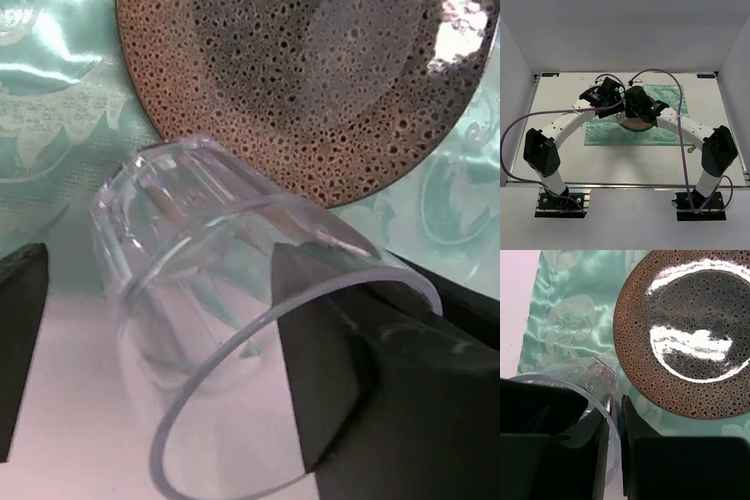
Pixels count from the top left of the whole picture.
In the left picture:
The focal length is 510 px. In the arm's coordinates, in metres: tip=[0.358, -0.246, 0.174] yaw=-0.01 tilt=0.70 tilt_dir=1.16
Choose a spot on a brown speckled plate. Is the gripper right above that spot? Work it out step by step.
Brown speckled plate: pixel (309, 28)
Where the gripper would land: (86, 165)
Gap right in the picture ≈ 0.133 m
Gap up in the picture ≈ 0.078 m
Picture right, in the arm's axes = (cos(yaw), sin(yaw)) = (cos(-0.01), sin(-0.01)) = (1.000, -0.010)
Picture up, in the arm's axes = (-sin(yaw), cos(yaw)) = (0.010, 1.000)
Move = gap right * picture right + gap up * picture up = 0.133 * (1.000, -0.010) + 0.078 * (0.010, 1.000) = (0.134, 0.077) m
New position = tip + move = (0.358, -0.246) + (0.134, 0.077) = (0.492, -0.169) m
Distance to move = sqrt(0.134^2 + 0.077^2) = 0.155 m
Lined up (within 0.02 m)? 0.155 >= 0.02, so no
